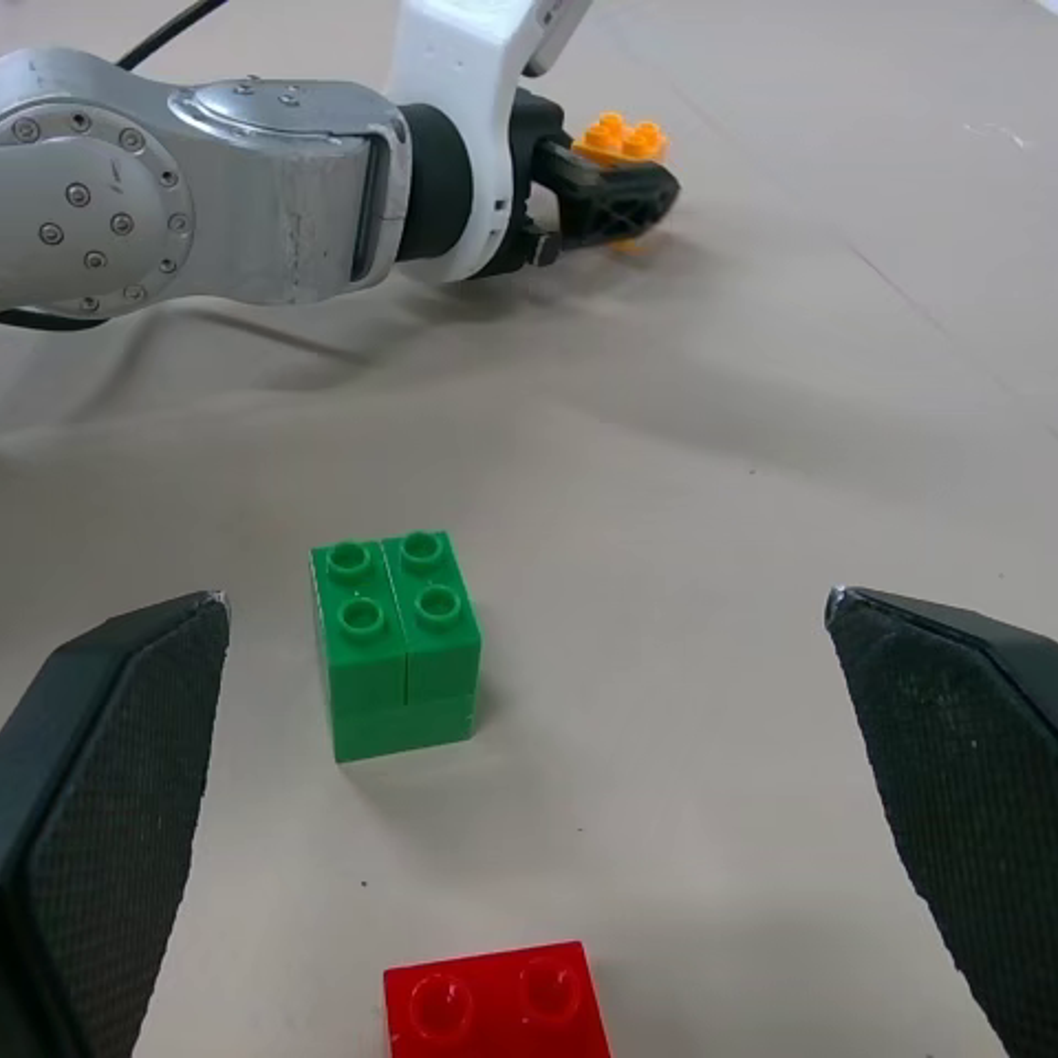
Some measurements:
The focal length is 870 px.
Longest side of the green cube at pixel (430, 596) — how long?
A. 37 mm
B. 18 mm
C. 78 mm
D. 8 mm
A
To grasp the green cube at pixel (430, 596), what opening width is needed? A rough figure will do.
15 mm
